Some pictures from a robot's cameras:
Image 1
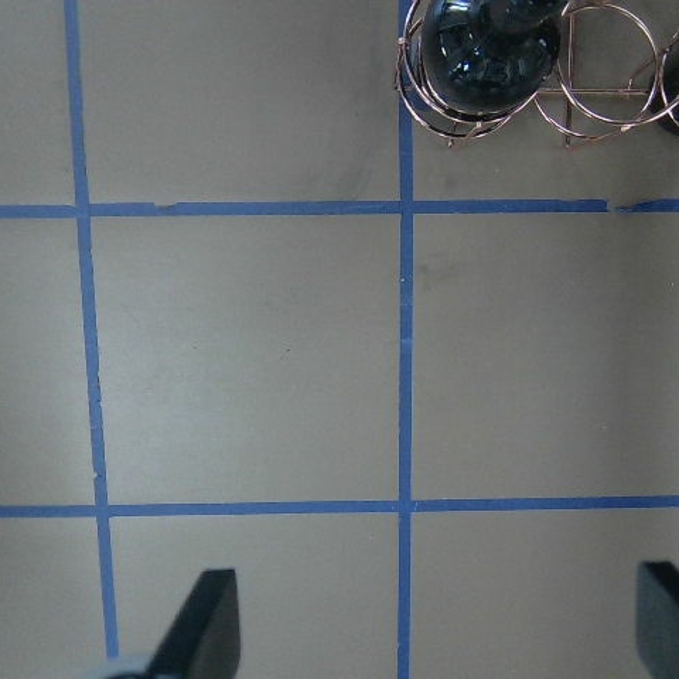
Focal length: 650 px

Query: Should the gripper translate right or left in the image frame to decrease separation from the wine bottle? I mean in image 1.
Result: right
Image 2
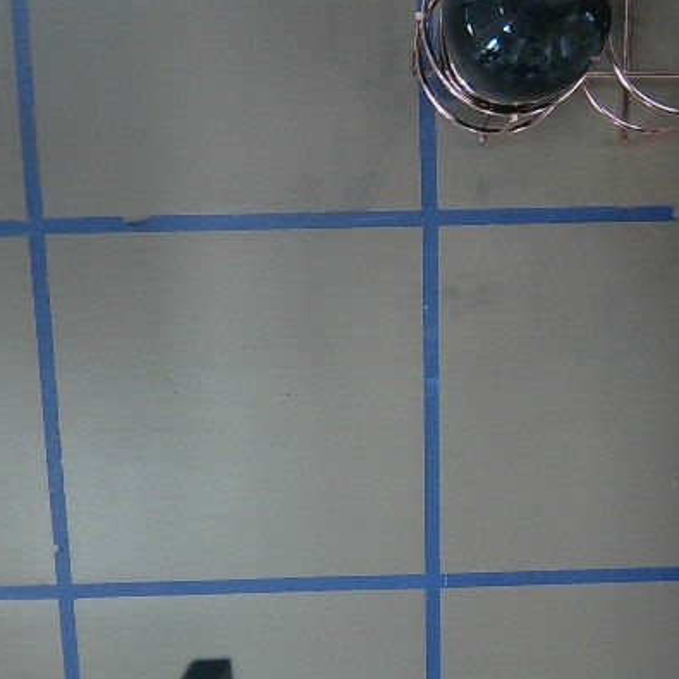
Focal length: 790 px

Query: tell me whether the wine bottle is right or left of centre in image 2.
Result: right
